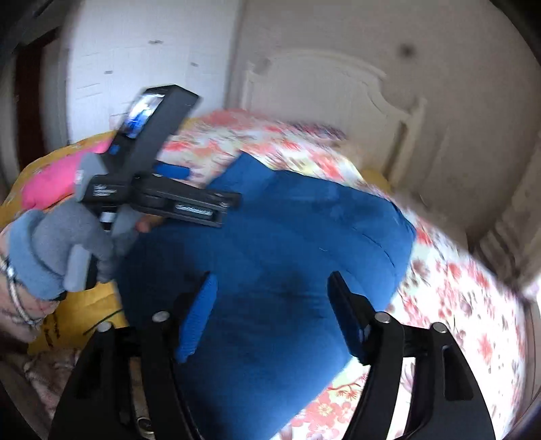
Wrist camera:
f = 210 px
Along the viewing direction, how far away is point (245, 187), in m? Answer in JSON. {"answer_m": 0.245}
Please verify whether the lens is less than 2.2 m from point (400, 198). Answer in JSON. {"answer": true}
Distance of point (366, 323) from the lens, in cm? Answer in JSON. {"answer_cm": 7.3}
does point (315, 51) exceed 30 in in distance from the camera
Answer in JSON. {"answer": true}
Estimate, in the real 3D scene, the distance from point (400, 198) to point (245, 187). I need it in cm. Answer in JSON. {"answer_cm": 100.9}
